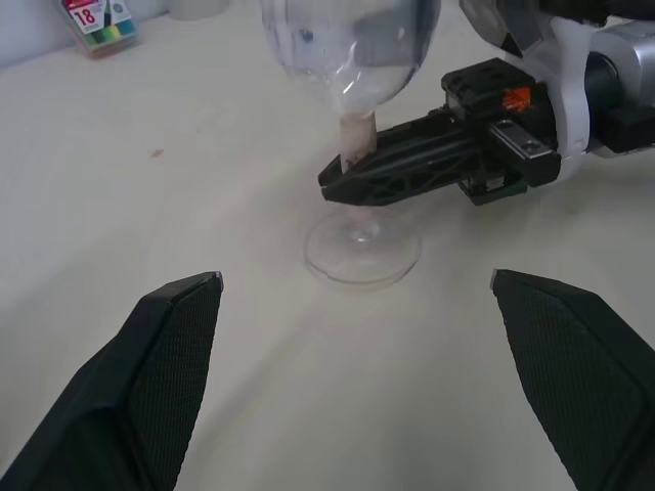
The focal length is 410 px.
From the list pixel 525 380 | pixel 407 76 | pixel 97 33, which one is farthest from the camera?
pixel 97 33

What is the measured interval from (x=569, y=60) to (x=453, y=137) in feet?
0.171

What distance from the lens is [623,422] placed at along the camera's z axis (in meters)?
0.061

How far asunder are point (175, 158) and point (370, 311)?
0.216 meters

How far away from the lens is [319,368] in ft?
0.642

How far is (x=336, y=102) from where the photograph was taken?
0.525 ft

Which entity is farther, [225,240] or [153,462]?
[225,240]

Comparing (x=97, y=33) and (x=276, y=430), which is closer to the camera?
(x=276, y=430)

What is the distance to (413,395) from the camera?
181mm

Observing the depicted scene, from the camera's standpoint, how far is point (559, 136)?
0.179 meters

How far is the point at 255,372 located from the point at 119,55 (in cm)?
49.8

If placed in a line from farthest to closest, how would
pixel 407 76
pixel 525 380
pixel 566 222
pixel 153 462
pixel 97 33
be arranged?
pixel 97 33 → pixel 566 222 → pixel 407 76 → pixel 525 380 → pixel 153 462

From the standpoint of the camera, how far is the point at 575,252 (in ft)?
0.749

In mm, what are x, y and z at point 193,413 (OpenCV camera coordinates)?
(-27, 34, 81)

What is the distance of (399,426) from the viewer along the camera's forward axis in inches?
6.78

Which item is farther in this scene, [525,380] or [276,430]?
[276,430]

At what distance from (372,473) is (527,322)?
0.107 meters

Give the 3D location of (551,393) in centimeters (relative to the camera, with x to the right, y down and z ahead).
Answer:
(4.3, 2.9, 7.9)

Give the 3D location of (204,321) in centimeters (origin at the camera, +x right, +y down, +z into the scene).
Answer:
(-2.8, 1.7, 9.0)

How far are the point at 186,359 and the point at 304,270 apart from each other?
0.529 feet

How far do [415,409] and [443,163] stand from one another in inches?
4.36

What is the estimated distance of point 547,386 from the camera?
0.080m

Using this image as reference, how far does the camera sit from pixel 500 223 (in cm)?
24.7
